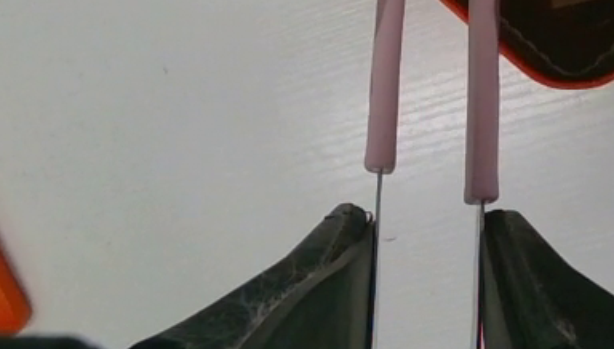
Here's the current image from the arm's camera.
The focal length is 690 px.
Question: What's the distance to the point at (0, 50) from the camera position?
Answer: 348 millimeters.

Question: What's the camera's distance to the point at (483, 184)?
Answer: 134 millimeters.

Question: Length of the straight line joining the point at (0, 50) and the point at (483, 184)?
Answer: 283 millimeters.

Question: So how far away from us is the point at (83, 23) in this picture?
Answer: 323 millimeters.

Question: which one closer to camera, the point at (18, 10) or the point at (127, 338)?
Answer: The point at (18, 10).

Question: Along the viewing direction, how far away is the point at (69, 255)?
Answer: 408 millimeters.

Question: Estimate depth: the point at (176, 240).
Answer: 373 millimeters.

